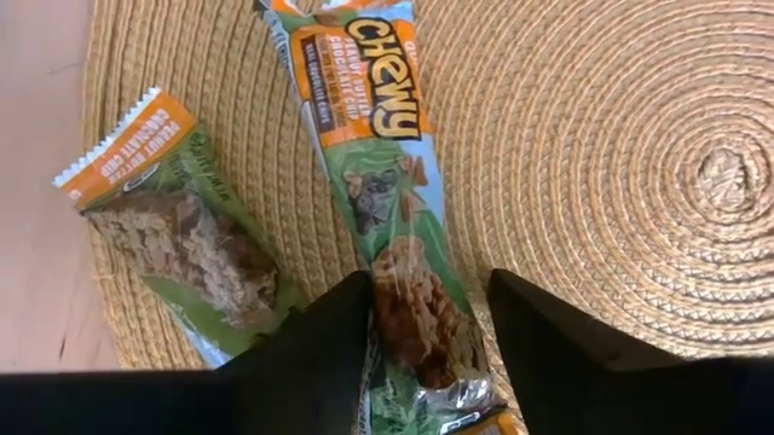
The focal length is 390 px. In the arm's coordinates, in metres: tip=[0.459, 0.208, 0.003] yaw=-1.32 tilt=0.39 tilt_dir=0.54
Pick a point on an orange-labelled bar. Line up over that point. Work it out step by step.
Orange-labelled bar: at (380, 207)
Where the gripper would land: (427, 285)
Gap right in the picture ~ -0.011 m
Gap up in the picture ~ 0.020 m
Picture right, in the arm's axes = (cos(yaw), sin(yaw)) = (cos(-1.32), sin(-1.32)) = (0.248, -0.969)
Picture up, in the arm's axes = (-sin(yaw), cos(yaw)) = (0.969, 0.248)
Move = gap right * picture right + gap up * picture up = -0.011 * (0.248, -0.969) + 0.020 * (0.969, 0.248) = (0.017, 0.016) m
Target = tip + move = (0.459, 0.208) + (0.017, 0.016) = (0.476, 0.224) m
Length of the move = sqrt(0.017**2 + 0.016**2) = 0.023 m
Lined up before the move (within 0.02 m)? 0.023 >= 0.02, so no
